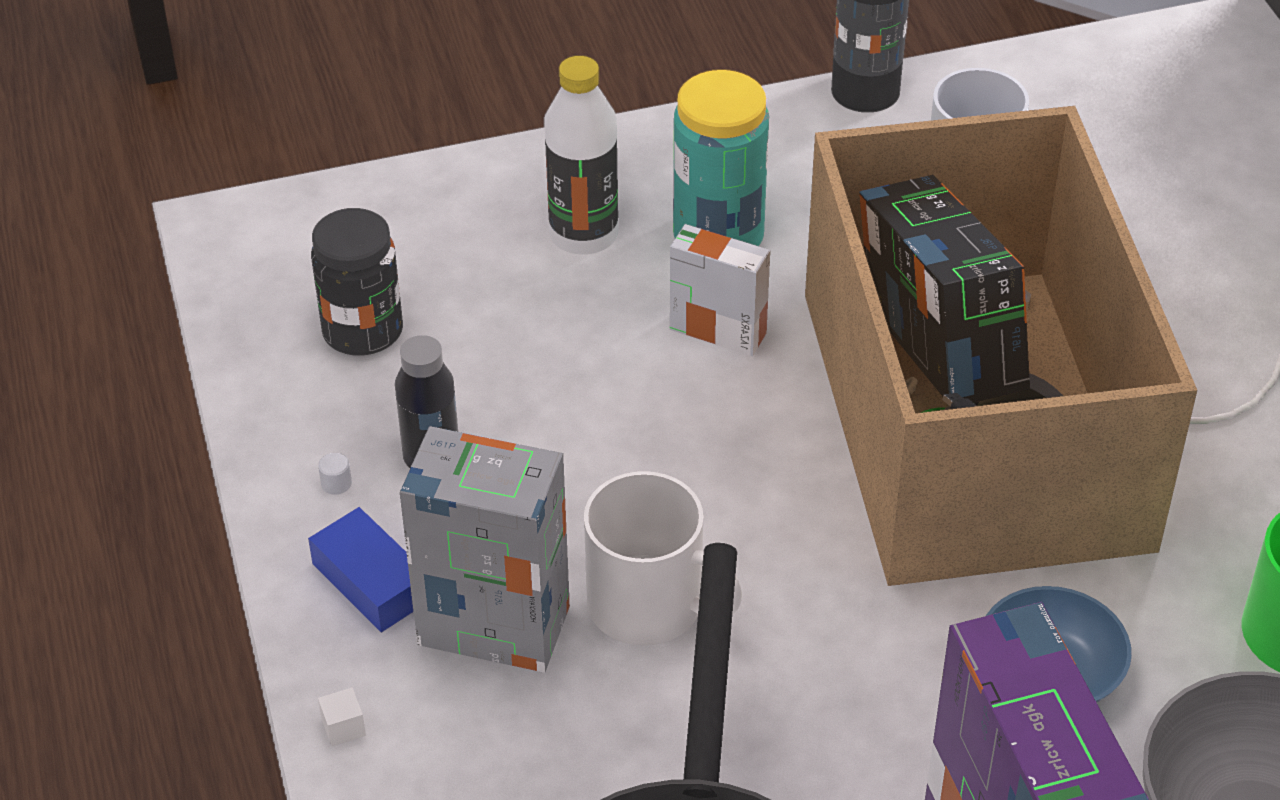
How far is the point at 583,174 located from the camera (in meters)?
1.89

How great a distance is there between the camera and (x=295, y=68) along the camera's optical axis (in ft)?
11.75

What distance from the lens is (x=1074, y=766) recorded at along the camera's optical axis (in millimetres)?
1270

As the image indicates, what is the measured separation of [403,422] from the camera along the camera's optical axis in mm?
1762

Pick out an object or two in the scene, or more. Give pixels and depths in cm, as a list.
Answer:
- block (365, 567): 169.4 cm
- cylinder (335, 473): 176.3 cm

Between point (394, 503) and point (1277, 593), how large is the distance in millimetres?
631

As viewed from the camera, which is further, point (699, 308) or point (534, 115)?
point (534, 115)

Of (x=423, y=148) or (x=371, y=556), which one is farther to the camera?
(x=423, y=148)

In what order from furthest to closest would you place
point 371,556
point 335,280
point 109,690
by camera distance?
point 109,690 > point 335,280 > point 371,556

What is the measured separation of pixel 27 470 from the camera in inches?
119.44

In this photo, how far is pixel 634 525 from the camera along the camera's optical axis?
1.71m

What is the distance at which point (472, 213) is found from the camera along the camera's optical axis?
1.99 meters

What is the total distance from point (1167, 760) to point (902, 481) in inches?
9.97

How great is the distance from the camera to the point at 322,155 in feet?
11.30

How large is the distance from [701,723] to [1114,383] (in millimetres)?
470

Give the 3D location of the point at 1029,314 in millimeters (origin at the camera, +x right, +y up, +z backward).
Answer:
(307, 67, -1901)

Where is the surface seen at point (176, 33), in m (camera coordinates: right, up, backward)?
(-0.700, 0.553, -3.639)

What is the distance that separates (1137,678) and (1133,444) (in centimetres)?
16.2
